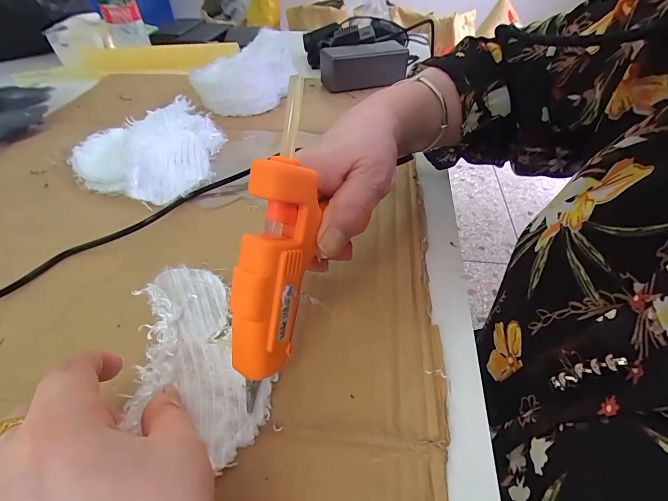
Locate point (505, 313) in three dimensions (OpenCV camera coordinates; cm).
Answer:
(12.4, 4.5, 24.4)

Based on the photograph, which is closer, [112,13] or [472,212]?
[112,13]

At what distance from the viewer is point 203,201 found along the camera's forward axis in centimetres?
34.1

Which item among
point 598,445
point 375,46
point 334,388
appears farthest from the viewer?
point 375,46

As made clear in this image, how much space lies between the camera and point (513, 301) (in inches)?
9.27

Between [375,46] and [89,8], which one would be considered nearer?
[375,46]

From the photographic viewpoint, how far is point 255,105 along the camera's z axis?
470 mm

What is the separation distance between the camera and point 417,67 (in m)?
0.331

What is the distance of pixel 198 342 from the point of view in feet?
0.717

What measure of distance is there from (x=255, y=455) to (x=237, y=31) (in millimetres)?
863

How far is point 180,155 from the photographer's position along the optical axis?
350 mm

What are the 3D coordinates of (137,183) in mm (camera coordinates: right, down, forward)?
(-185, -64, 320)

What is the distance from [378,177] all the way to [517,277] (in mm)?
121

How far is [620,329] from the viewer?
16.2 centimetres

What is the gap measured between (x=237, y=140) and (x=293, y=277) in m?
0.303

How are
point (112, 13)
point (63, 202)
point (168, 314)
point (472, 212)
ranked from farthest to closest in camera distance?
point (472, 212)
point (112, 13)
point (63, 202)
point (168, 314)

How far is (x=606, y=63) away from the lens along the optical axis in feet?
0.700

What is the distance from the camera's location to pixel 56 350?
0.224 m

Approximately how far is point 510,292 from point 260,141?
322 millimetres

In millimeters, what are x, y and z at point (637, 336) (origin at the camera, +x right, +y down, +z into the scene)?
(137, 39, 154)

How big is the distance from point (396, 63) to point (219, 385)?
1.714 ft

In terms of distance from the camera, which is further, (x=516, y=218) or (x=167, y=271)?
(x=516, y=218)

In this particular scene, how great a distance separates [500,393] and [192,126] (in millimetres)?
402
